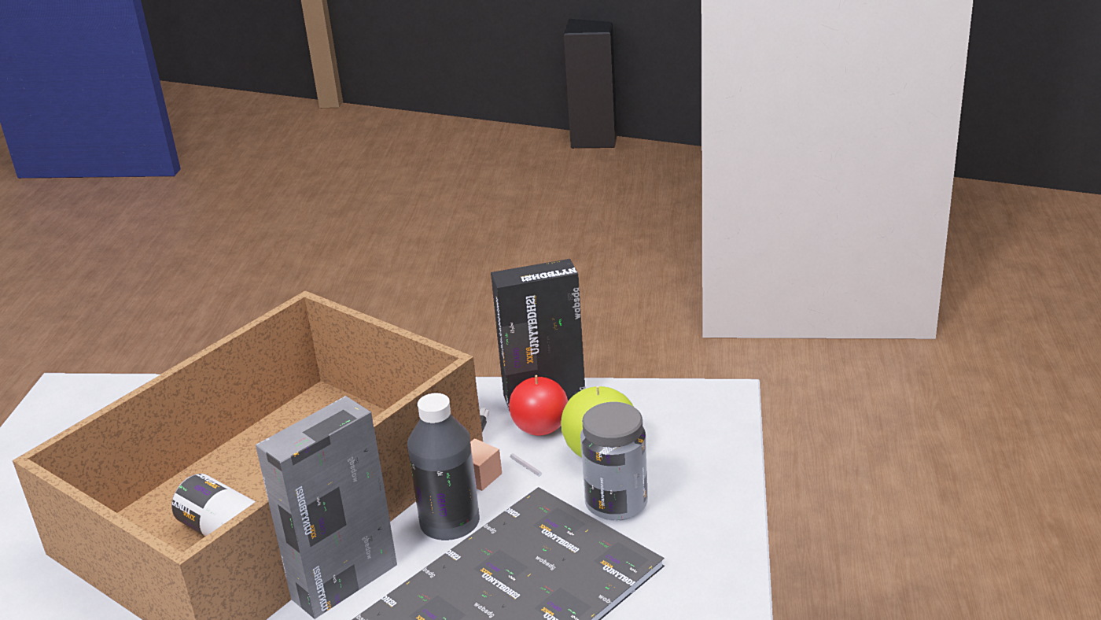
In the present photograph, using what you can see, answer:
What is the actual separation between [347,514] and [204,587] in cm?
13.9

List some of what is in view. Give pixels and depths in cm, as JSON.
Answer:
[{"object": "jar", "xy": [614, 461], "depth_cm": 120.8}]

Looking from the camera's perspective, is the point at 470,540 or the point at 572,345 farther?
the point at 572,345

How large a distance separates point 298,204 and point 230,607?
8.960 feet

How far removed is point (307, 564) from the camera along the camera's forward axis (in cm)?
113.1

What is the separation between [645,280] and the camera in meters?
3.226

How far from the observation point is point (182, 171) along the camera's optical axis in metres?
4.019

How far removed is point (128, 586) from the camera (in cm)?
116.0

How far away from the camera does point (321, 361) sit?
1480 mm

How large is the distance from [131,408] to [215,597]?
27.4 centimetres

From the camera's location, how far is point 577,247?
3405mm

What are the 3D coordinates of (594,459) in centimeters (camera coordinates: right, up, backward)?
(4.2, -14.6, -121.5)

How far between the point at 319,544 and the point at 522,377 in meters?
0.353

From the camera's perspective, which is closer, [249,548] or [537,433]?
[249,548]

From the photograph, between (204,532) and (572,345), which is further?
(572,345)

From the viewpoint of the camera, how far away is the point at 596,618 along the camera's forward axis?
1.134 meters

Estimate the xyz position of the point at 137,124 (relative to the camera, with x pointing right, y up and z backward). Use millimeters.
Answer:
(-1291, 578, -3906)

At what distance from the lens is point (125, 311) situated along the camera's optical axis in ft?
10.702
